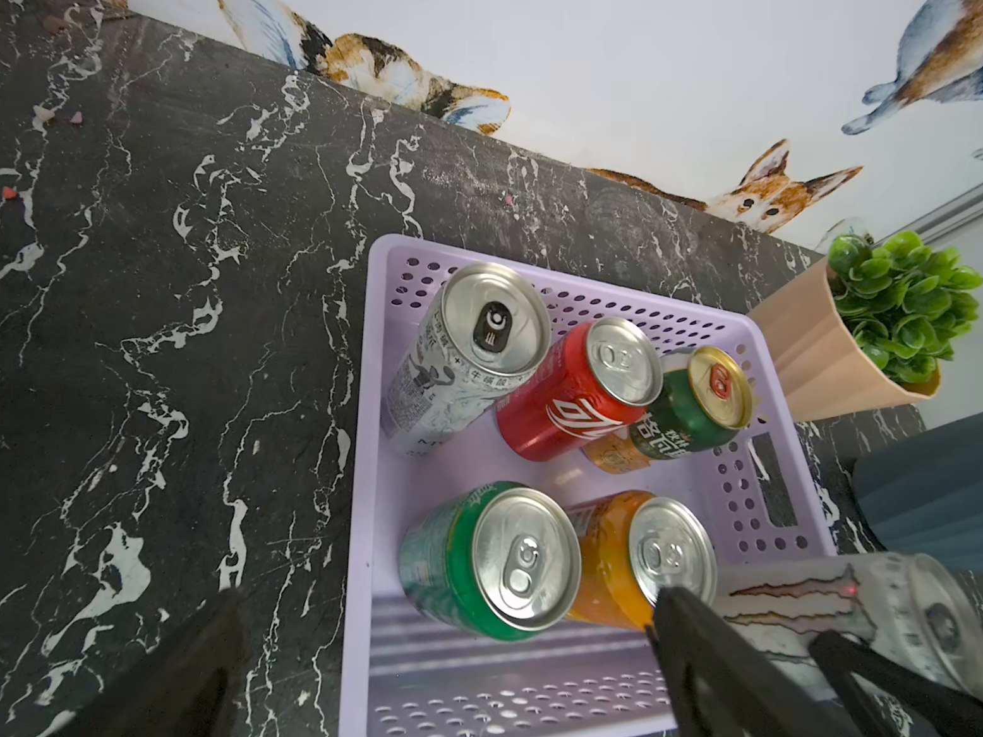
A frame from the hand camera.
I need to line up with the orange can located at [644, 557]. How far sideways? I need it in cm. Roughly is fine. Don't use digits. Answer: Right: nine centimetres
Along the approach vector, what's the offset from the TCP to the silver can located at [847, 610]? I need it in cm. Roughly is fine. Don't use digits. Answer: Eight centimetres
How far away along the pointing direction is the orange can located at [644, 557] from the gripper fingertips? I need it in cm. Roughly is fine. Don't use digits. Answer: Eight centimetres
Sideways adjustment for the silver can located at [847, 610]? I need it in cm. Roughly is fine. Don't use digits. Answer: Right: twenty centimetres
